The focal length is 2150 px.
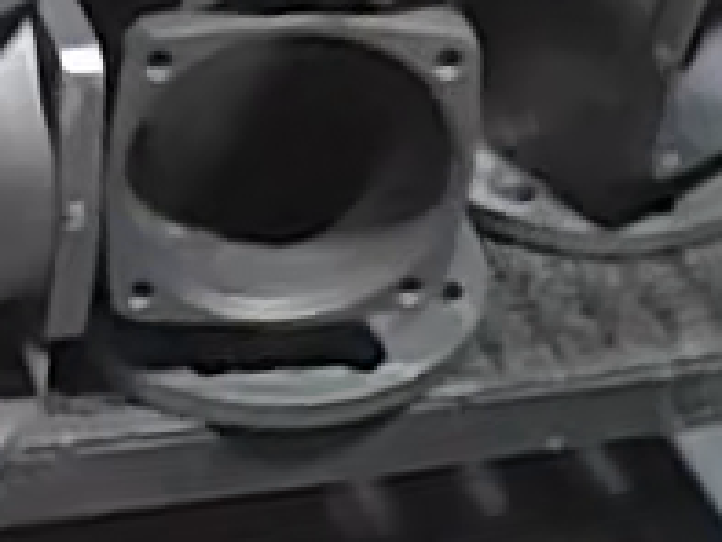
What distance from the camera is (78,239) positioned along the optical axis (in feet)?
2.763

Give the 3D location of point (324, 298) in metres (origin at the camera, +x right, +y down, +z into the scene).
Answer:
(-0.016, 0.012, 0.935)

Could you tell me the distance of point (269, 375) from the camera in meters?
0.949

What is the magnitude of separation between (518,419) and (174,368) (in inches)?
6.75

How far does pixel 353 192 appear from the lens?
923 mm

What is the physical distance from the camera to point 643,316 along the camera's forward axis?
1.051 metres

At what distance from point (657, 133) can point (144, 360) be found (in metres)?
0.265

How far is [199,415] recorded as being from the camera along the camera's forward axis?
955mm

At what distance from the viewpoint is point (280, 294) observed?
0.926 m

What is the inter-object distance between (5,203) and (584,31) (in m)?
0.334

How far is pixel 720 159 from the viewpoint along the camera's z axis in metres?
1.107

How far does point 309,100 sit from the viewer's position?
2.835ft

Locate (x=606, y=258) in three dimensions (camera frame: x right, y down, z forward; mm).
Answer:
(119, -7, 1076)

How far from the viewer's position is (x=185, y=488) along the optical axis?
954 millimetres

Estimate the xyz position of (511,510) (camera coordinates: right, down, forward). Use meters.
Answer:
(0.085, 0.137, 1.259)

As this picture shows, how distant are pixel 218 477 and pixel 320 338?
3.12 inches
